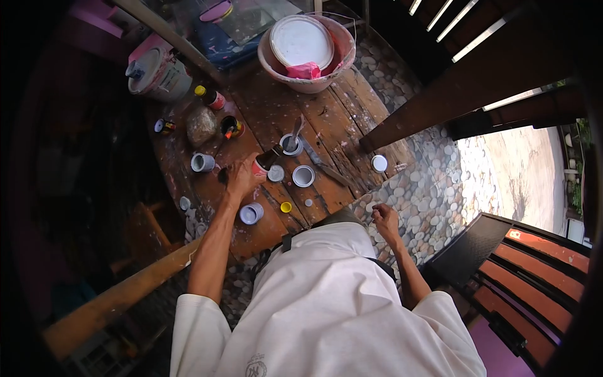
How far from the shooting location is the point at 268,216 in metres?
0.581

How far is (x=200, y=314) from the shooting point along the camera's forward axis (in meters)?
0.215

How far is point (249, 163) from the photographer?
430 mm

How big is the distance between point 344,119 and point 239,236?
49.4cm

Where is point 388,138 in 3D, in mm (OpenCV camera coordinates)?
(169, -108, 343)

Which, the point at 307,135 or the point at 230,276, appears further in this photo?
the point at 230,276

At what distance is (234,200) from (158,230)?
0.581 metres

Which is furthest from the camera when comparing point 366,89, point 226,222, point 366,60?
point 366,60

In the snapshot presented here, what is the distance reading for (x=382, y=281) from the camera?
1.060 ft

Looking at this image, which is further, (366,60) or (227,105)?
(366,60)

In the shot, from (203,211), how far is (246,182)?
0.986 feet

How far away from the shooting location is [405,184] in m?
1.232

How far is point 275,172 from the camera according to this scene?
561mm

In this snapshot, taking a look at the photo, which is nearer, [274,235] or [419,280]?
[419,280]

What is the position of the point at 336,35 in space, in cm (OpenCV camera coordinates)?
(9.2, -43.0, 39.4)

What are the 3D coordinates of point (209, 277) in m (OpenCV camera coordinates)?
(-0.162, 0.146, 0.284)

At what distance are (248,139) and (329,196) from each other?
0.992 feet

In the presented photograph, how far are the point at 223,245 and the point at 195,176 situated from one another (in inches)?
14.47

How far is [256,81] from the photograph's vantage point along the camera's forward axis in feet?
1.795

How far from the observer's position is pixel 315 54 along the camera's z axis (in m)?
0.416

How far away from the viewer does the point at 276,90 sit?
0.545 meters

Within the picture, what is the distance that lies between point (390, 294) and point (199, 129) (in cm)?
65.1

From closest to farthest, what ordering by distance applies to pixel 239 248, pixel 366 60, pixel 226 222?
1. pixel 226 222
2. pixel 239 248
3. pixel 366 60
